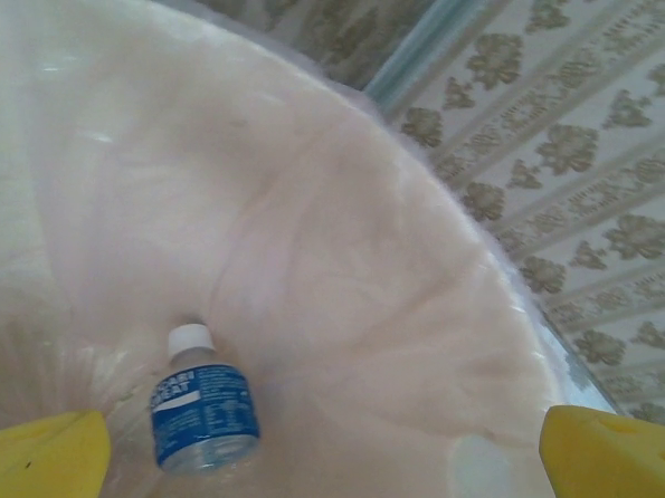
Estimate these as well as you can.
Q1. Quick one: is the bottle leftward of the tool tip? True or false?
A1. true

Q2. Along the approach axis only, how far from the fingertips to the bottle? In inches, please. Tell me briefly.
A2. 4.2 in or so.

